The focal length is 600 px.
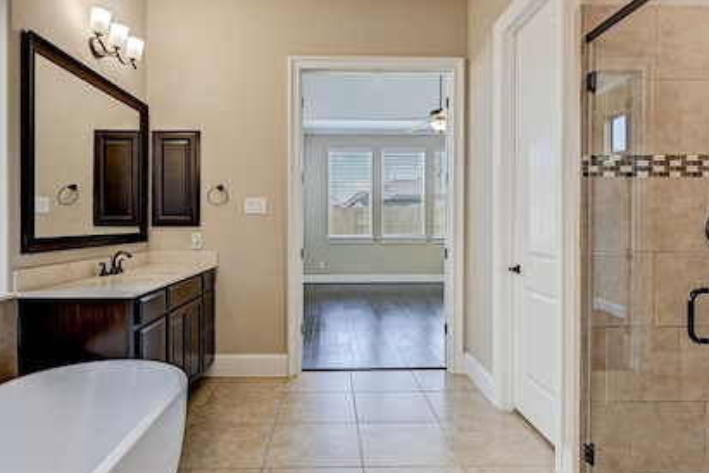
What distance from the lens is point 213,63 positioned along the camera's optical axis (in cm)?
439

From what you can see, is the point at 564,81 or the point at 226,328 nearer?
the point at 564,81

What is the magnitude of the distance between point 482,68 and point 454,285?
5.09 ft

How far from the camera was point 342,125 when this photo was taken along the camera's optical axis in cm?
976

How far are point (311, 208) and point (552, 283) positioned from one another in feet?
25.5

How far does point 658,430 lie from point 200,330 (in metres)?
2.76

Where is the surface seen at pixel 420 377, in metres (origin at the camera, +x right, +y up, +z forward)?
(0.48, -1.03, 4.36)

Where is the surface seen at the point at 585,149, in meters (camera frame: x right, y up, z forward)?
(0.97, 0.36, 2.47)

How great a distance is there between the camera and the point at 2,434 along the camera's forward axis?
2.14 meters

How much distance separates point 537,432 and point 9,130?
292cm

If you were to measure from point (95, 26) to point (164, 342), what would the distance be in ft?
5.89

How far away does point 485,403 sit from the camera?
12.1 ft

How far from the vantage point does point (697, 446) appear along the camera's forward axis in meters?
2.22

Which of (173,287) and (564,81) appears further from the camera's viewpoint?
(173,287)

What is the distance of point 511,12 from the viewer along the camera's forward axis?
3.28 metres

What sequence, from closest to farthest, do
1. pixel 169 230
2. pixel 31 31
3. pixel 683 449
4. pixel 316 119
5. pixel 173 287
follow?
pixel 683 449 < pixel 31 31 < pixel 173 287 < pixel 169 230 < pixel 316 119

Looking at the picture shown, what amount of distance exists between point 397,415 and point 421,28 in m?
2.73

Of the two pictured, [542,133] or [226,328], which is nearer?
[542,133]

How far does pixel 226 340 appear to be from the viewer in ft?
14.6

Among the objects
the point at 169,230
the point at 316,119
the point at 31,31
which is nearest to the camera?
the point at 31,31

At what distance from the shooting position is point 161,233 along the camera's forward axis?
438 centimetres

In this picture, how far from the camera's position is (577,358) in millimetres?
2442

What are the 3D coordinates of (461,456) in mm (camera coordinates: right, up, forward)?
(522, -1069, 2885)
